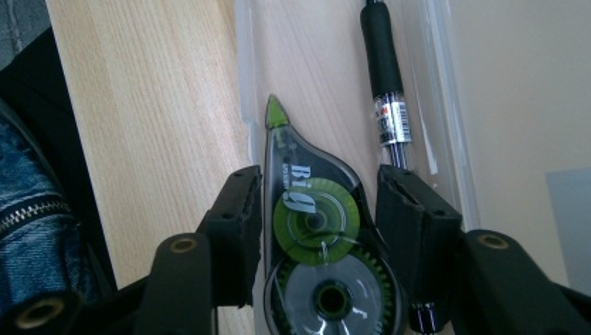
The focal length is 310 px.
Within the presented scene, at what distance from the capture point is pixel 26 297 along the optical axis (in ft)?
0.459

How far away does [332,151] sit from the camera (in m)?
0.127

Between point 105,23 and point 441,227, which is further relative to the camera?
point 105,23

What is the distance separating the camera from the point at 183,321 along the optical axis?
0.157 feet

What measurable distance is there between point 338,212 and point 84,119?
128mm

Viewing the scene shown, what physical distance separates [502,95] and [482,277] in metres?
0.093

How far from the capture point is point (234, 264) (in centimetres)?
7.1

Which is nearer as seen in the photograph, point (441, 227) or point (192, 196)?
point (441, 227)

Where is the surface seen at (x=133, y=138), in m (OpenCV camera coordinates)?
(-0.073, -0.013, 0.138)

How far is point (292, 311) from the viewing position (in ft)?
0.285

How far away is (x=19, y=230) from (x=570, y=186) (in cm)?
23.9

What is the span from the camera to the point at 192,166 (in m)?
0.133

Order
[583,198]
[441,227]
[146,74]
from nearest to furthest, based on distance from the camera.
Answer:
[441,227] < [583,198] < [146,74]

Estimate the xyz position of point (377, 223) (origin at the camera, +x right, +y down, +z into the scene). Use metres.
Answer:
(0.025, 0.017, 0.093)

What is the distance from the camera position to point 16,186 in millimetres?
159

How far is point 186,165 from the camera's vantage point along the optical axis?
0.134m

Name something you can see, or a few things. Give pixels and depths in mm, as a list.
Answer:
- tape roller (316, 281): 87 mm
- box wall (437, 104): 124 mm
- pen (383, 75): 118 mm

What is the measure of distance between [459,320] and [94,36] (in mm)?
185
